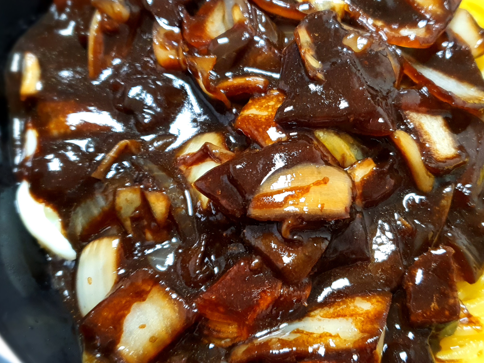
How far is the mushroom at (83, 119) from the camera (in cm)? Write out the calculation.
Endpoints: (34, 123), (122, 124)
Actual size ≈ 2.4 cm
Size in the image = √((122 − 34)² + (124 − 123)²) = 88 px
Focal length ≈ 510 px
Distance from the camera = focal length × actual size ÷ size in the image = 510 × 2.4 ÷ 88 = 13.9 cm
